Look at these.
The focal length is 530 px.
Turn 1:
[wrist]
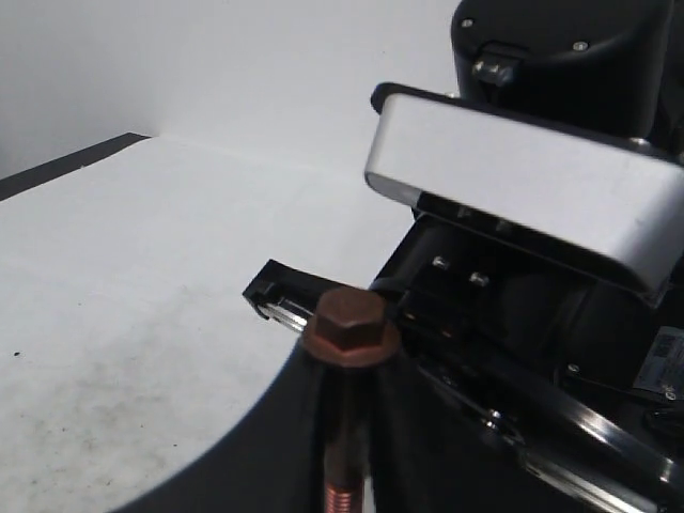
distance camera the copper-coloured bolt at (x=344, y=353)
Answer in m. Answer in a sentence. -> It's about 0.104 metres away.
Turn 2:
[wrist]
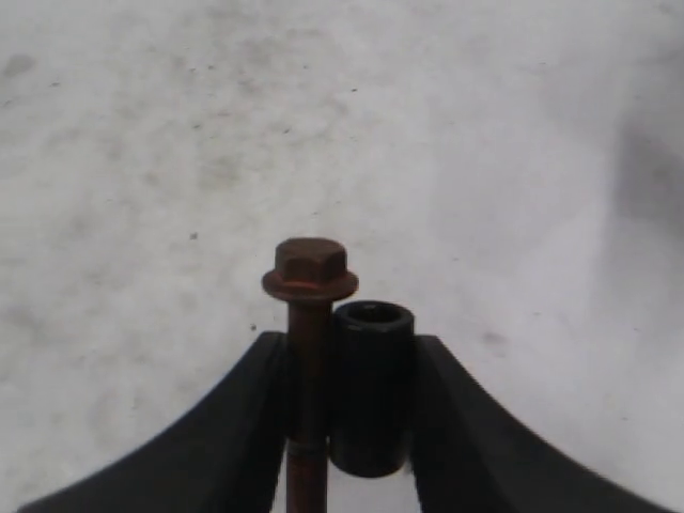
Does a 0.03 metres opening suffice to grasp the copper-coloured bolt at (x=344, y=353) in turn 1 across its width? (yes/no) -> yes
